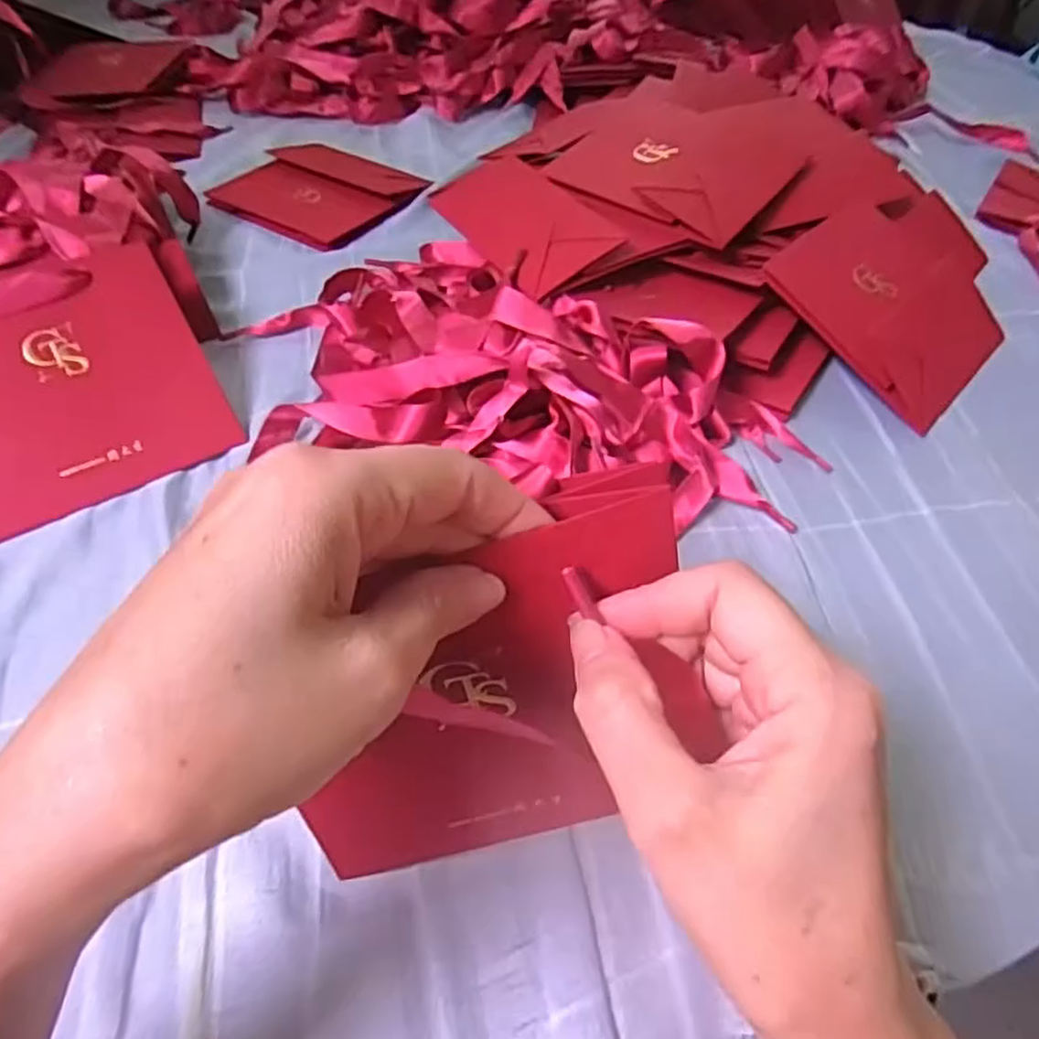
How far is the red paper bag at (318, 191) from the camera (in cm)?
59.0
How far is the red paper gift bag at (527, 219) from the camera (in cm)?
46.3
